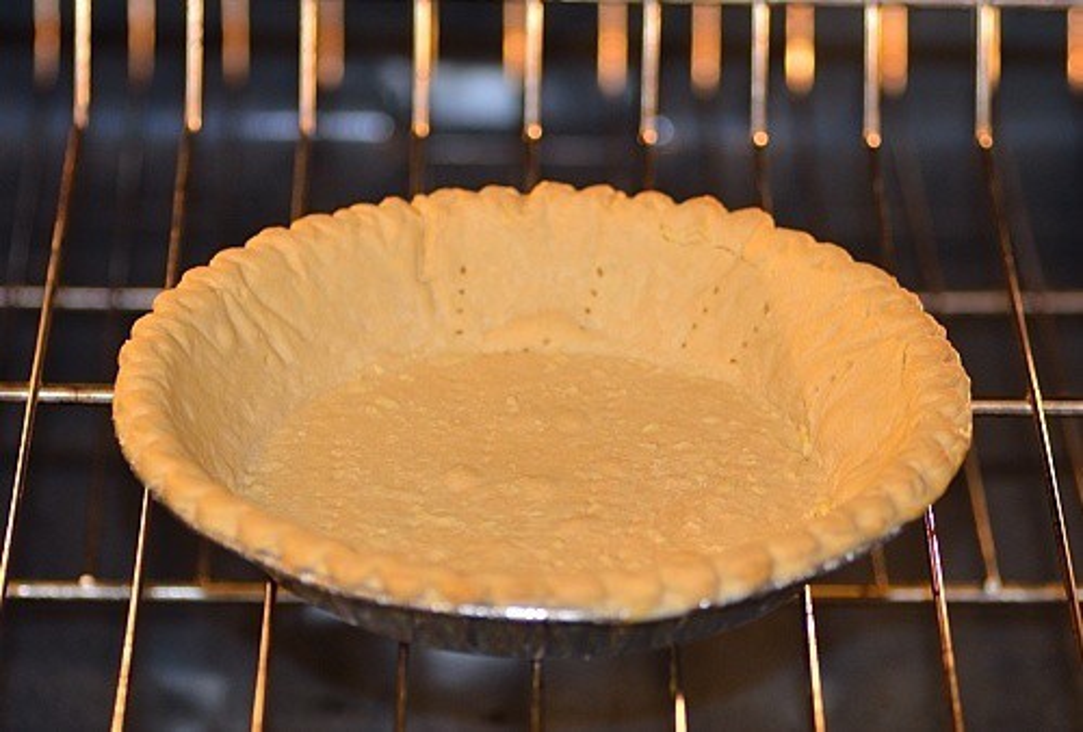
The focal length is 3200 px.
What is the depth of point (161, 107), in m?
1.229
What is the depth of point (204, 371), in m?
0.896
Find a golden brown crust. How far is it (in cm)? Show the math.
Pixel: (633, 302)
Opposite edges: (120, 360), (964, 373)
Apparent size = √((964 − 120)² + (373 − 360)²) = 844 px
Real size ≈ 24.4 cm
Depth = focal length × real size ÷ apparent size = 3200 × 24.4 ÷ 844 = 92.5 cm
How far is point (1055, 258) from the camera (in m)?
1.207
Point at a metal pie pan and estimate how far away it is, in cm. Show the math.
Pixel: (549, 629)
Opposite edges: (289, 590), (895, 533)
Apparent size = √((895 − 289)² + (590 − 533)²) = 609 px
Real size ≈ 15.2 cm
Depth = focal length × real size ÷ apparent size = 3200 × 15.2 ÷ 609 = 79.9 cm
